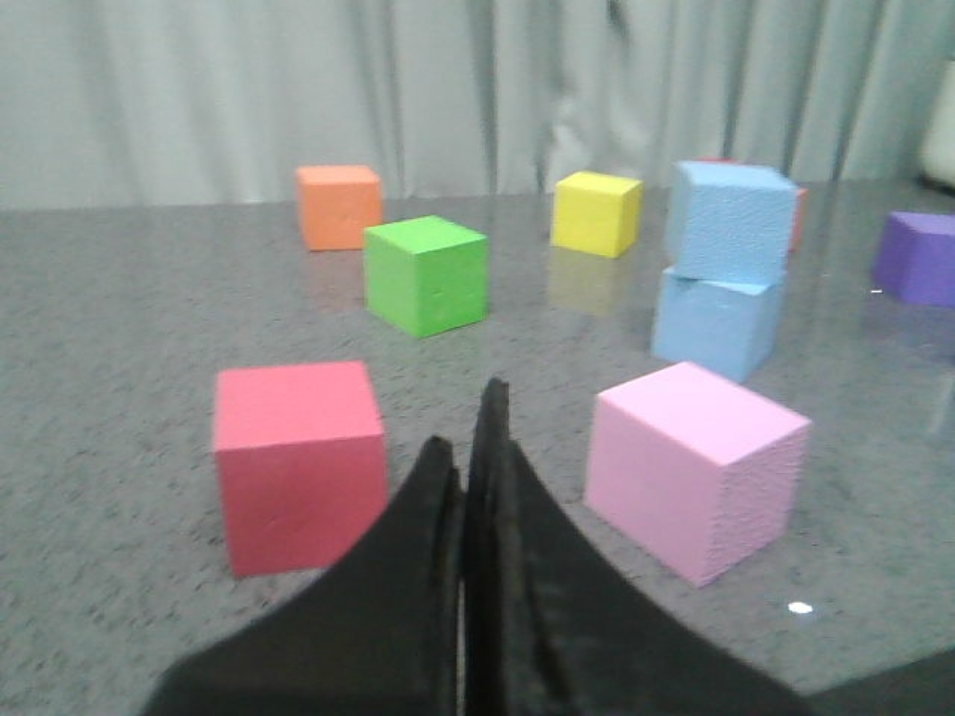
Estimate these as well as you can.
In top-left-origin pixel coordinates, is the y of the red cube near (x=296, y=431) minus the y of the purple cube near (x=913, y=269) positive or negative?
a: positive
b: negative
a: positive
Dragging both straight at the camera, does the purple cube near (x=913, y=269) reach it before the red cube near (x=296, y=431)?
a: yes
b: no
b: no
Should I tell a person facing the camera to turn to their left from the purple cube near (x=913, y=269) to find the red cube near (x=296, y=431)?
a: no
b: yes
a: no
